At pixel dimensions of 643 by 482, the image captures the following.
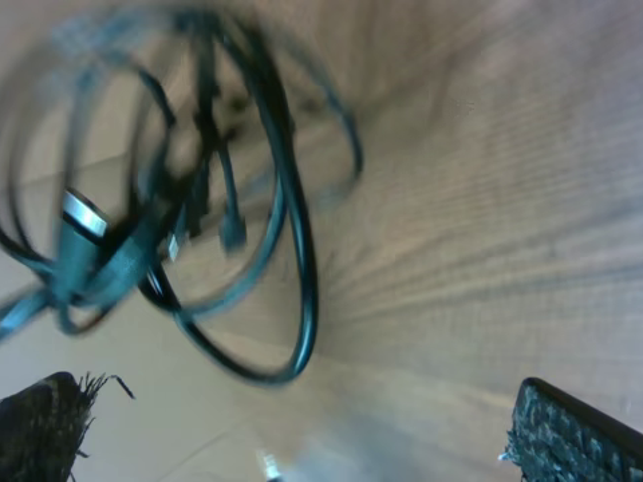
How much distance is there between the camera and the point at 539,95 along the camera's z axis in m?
0.197

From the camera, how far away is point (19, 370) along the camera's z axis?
75.2cm

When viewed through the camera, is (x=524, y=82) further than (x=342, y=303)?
No

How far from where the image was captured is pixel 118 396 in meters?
0.831

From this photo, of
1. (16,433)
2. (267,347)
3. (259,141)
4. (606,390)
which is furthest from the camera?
(267,347)

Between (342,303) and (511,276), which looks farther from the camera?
(342,303)

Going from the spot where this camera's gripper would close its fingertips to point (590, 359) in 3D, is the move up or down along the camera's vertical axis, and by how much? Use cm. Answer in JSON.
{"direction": "down", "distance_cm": 2.8}

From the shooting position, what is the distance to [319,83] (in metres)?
0.304

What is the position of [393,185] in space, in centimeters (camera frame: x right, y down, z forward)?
(4.7, -3.7, 29.1)

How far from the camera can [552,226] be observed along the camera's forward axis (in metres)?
0.218

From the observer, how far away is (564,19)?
0.580ft

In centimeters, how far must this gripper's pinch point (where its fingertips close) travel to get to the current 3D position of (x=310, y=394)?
50.1

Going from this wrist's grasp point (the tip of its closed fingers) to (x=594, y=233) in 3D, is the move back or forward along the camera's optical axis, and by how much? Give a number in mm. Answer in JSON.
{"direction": "forward", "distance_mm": 109}

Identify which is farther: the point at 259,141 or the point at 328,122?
the point at 259,141

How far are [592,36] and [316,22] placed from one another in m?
0.166

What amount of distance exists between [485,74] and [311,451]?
0.616 meters

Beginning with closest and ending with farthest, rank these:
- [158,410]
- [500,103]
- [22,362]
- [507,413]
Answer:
1. [500,103]
2. [507,413]
3. [22,362]
4. [158,410]

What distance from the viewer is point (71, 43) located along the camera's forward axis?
1.298ft

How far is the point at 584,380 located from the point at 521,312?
47 mm

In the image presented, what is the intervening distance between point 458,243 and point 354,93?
4.57 inches

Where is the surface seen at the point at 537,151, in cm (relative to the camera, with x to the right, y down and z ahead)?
(10.2, -4.2, 20.8)

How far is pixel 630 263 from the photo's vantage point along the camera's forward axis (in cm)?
19.7

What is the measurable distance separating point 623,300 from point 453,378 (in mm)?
148

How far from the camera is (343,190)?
0.333m

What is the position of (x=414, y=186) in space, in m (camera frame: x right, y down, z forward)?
(0.058, -0.034, 0.276)

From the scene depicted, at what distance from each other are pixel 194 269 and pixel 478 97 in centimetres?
61.8

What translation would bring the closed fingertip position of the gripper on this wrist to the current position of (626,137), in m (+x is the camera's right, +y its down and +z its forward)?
(0.126, -0.076, 0.083)
